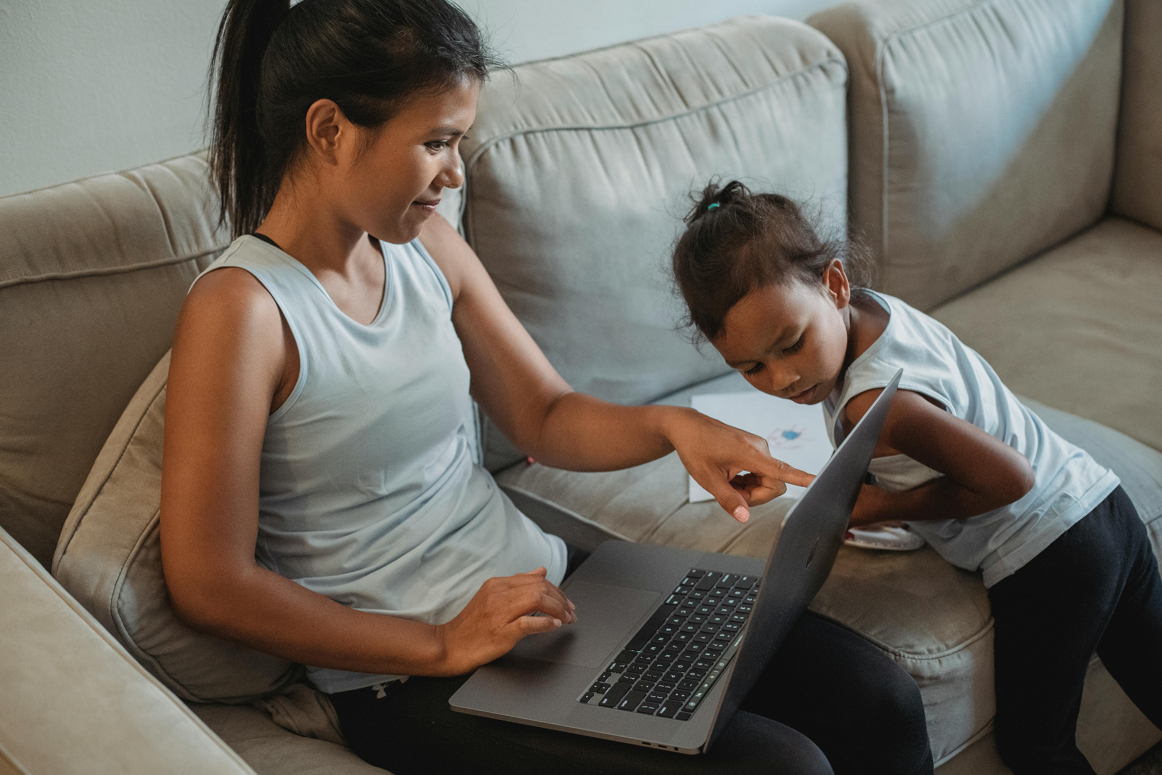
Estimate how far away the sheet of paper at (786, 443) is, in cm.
159.8
